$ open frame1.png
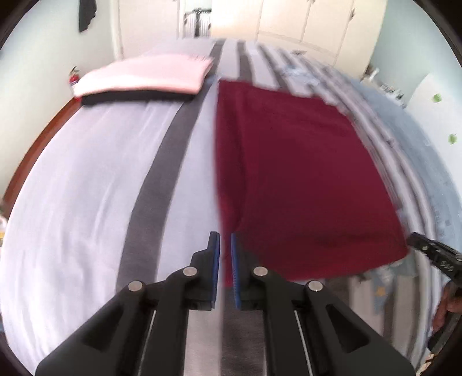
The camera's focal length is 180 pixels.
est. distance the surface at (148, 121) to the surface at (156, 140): 48 mm
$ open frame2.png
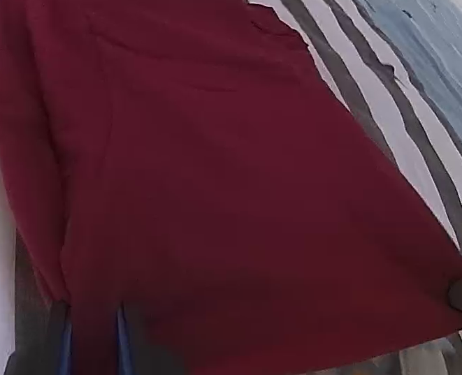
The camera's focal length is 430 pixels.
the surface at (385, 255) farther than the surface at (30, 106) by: 56 mm
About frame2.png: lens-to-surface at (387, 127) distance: 434 mm
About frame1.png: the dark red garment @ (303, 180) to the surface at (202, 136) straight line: 128 mm
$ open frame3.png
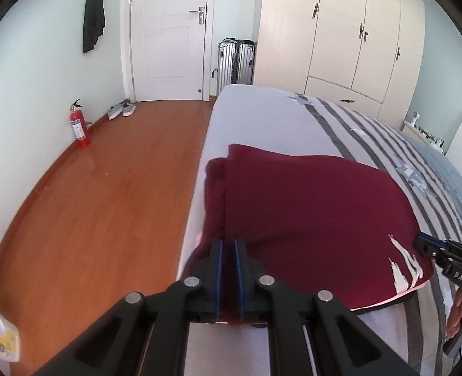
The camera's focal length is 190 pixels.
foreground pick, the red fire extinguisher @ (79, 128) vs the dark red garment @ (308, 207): The dark red garment
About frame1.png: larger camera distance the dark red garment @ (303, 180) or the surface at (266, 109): The surface at (266, 109)
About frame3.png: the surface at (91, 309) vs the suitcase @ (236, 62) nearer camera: The surface at (91, 309)
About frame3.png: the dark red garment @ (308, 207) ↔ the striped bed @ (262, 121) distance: 328 mm
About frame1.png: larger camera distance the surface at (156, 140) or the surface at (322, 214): The surface at (156, 140)
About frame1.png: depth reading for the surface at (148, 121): 218 mm
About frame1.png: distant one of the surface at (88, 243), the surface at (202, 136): The surface at (202, 136)
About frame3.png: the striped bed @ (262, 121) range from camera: 429 mm
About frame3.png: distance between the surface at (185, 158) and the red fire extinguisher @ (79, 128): 872 mm
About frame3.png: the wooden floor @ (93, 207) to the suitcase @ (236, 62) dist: 1380 mm
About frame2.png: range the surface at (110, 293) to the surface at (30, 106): 108 mm
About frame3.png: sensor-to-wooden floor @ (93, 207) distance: 821 mm
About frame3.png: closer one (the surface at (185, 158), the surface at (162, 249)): The surface at (162, 249)
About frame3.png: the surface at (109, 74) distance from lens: 1294 mm
